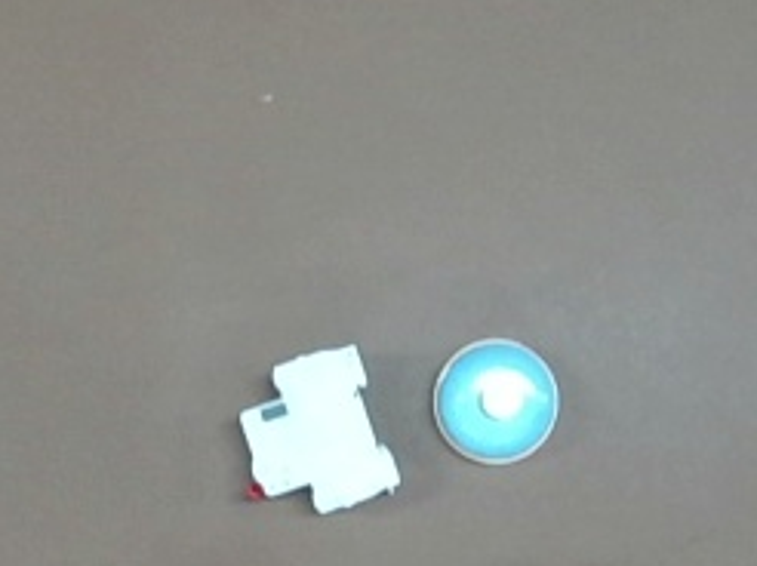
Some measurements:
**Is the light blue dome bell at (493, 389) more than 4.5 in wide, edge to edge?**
Nope.

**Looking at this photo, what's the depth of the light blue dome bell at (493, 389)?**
59.3 cm.

